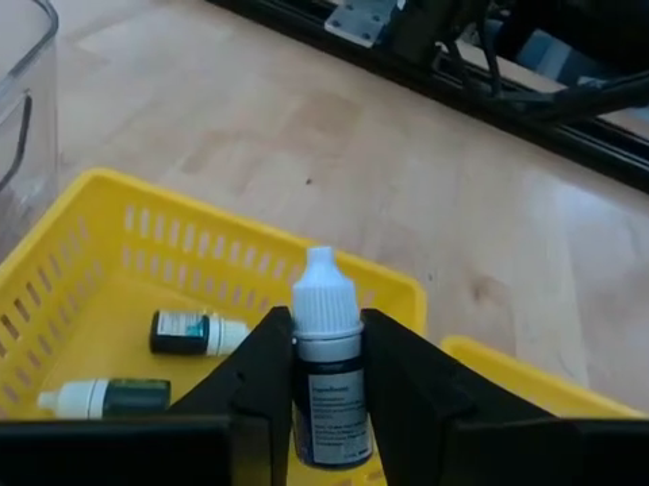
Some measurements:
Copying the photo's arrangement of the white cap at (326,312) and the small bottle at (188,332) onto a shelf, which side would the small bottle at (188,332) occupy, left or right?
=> left
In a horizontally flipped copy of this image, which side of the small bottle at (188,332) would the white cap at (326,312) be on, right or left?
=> left
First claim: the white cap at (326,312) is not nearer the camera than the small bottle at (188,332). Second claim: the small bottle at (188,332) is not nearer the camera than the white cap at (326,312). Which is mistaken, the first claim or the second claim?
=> the first claim
